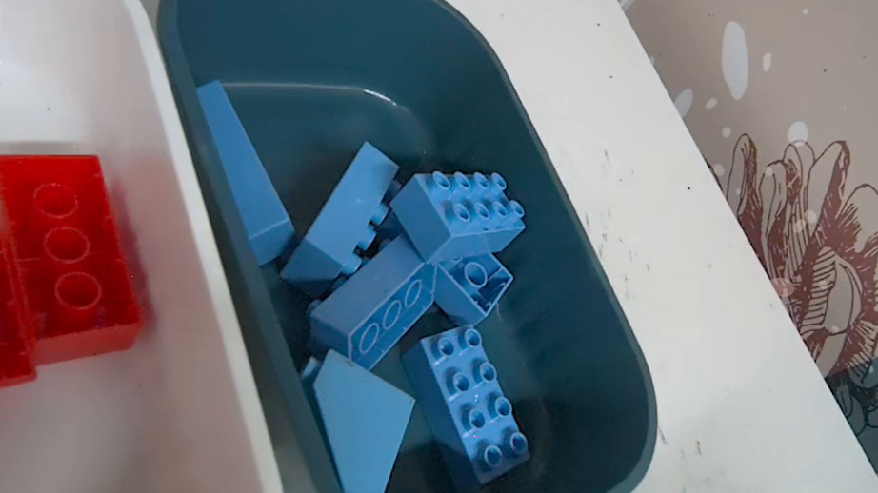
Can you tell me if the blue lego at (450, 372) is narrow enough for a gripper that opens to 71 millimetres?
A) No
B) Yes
B
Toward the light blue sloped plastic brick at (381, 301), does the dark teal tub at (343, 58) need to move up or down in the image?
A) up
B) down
B
